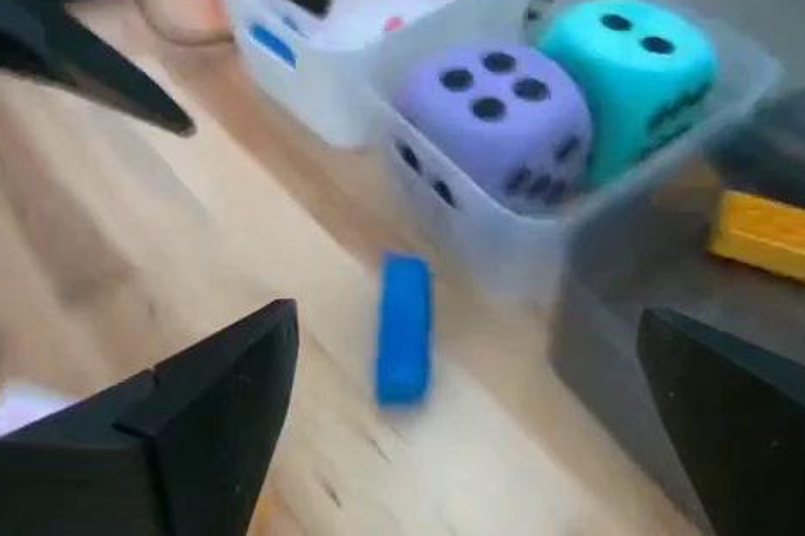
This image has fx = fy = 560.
Using screen coordinates where y increases downward, is the dy needed to move a cursor from the purple die at (499, 125) to the blue brick at (404, 326) negative or positive?
A: negative
B: positive
B
Scanning the photo from top to bottom, which of the purple die at (499, 125) or the blue brick at (404, 326) would you reach last?
A: the blue brick
B: the purple die
A
